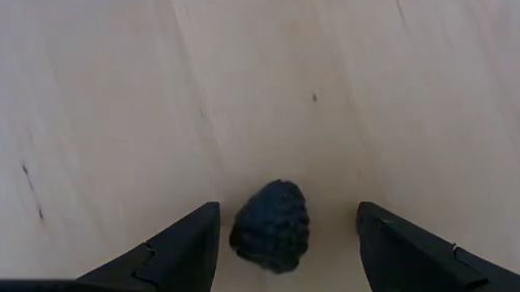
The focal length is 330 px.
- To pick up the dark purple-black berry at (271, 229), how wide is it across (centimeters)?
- 2.4 centimeters
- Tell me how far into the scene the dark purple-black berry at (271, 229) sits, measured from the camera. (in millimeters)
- 102 millimeters
